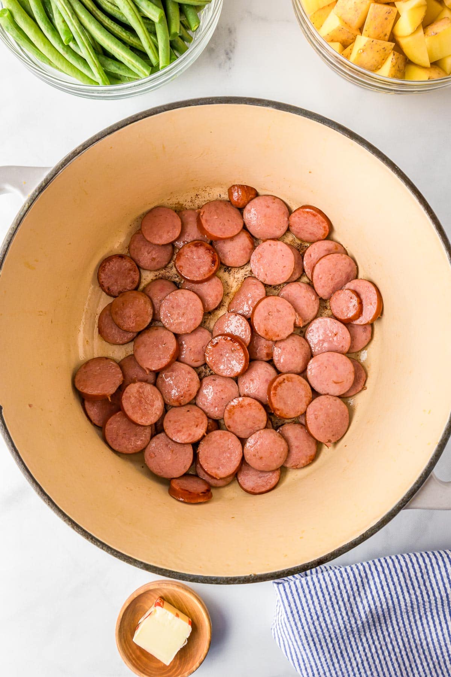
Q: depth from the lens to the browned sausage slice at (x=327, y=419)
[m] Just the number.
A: 0.417
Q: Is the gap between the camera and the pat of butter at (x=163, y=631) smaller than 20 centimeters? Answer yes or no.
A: No
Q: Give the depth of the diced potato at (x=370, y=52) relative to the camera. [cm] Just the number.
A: 37.1
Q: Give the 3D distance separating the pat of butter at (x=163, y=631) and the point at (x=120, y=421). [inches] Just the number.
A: 5.6
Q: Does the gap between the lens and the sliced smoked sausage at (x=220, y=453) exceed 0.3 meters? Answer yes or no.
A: Yes
